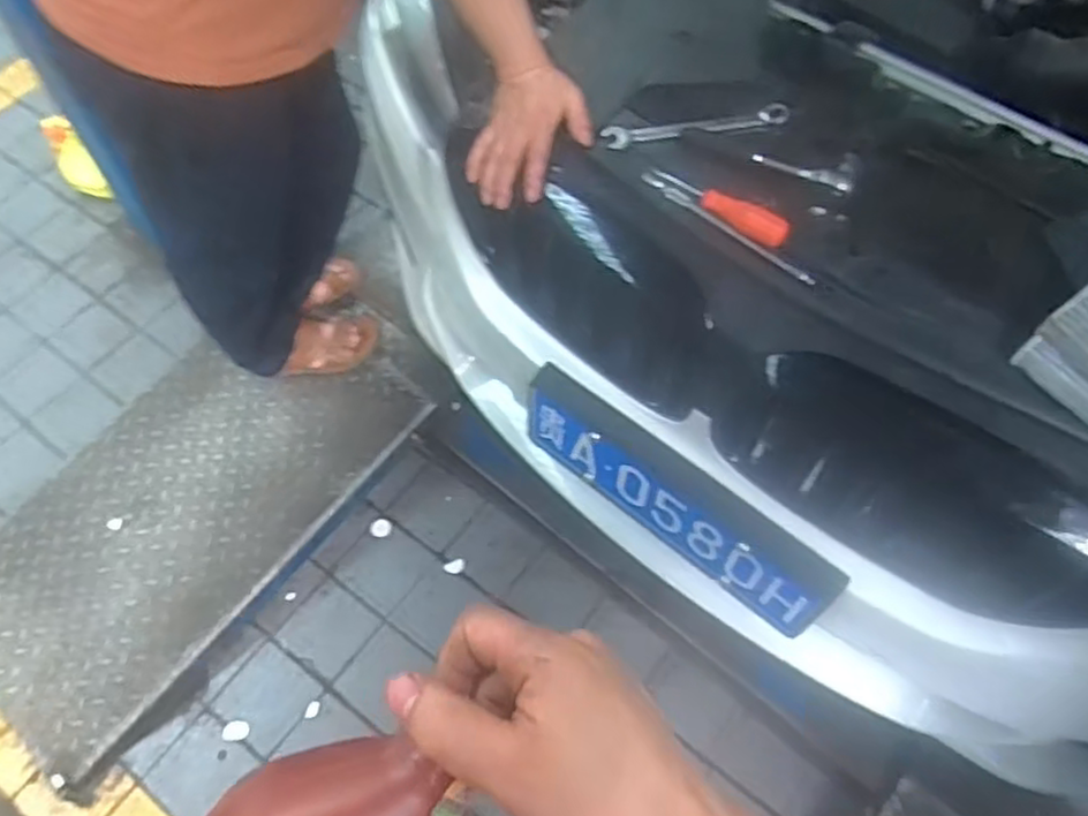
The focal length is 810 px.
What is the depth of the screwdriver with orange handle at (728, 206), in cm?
84.8
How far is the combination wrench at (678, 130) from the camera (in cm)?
91.4
